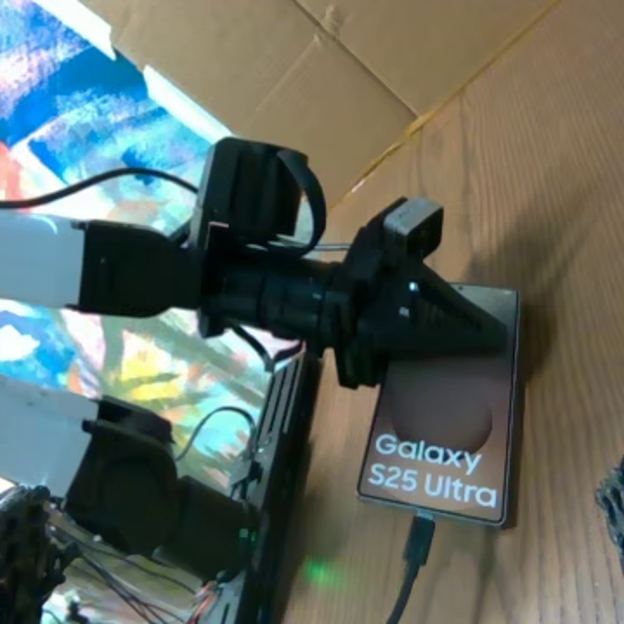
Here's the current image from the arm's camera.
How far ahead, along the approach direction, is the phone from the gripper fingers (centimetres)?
18.3 centimeters

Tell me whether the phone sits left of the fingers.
Nope

